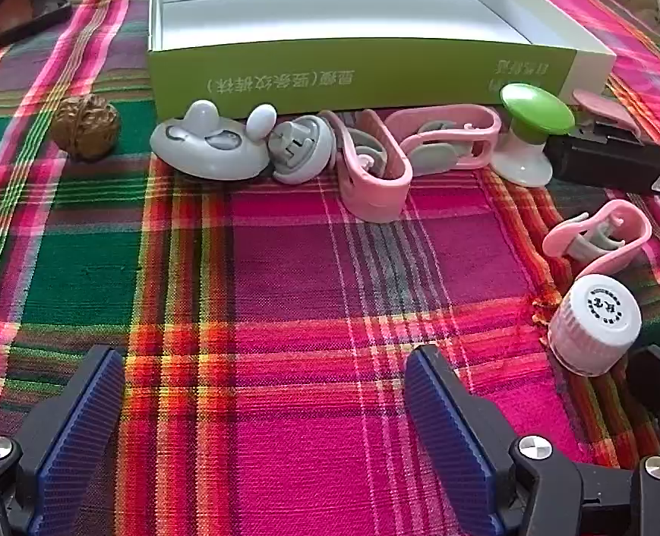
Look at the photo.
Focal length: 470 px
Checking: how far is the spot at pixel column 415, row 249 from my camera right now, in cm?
Estimated at 15.4 centimeters.
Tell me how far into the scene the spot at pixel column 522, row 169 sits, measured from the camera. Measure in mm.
It's roughly 181 millimeters from the lens.
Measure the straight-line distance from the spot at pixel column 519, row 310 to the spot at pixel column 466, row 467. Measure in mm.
Somewhere around 75 millimeters.
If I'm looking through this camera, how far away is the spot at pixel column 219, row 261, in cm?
The spot at pixel column 219, row 261 sits about 14.1 centimeters away.
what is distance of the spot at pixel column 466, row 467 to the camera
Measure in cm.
Depth: 8.1 centimeters.
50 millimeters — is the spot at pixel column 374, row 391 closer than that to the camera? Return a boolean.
false
